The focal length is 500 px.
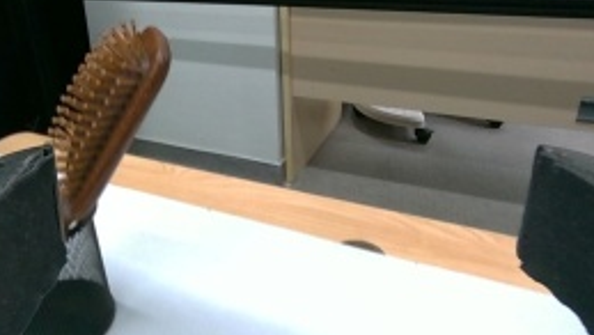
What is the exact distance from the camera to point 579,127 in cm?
135.2

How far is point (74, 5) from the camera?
1.467m

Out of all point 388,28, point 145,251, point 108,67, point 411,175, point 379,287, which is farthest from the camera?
point 411,175

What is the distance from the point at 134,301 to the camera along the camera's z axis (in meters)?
0.387

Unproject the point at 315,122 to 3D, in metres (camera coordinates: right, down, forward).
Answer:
(0.065, -0.170, 1.881)

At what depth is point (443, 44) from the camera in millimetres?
1365

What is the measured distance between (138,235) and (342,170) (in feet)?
4.614

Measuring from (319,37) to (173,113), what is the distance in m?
0.619

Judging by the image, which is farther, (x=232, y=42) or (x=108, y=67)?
(x=232, y=42)

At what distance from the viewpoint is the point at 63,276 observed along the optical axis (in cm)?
31.2

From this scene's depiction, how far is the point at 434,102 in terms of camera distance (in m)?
1.458

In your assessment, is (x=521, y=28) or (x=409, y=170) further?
(x=409, y=170)

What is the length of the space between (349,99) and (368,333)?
123.6 centimetres

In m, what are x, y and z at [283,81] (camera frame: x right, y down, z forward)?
(-0.046, -0.273, 1.566)

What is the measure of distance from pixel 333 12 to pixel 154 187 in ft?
3.326

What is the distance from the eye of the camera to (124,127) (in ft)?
0.903

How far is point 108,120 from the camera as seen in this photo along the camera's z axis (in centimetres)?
27.6

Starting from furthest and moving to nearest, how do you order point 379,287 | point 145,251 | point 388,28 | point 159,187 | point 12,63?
point 12,63, point 388,28, point 159,187, point 145,251, point 379,287

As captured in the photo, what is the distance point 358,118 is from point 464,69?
2.849ft

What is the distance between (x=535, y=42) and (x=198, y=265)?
1.161 m

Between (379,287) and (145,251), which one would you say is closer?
(379,287)

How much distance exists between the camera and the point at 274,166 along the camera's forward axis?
5.632 ft

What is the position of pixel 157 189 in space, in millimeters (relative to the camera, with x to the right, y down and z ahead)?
(-163, 25, 569)
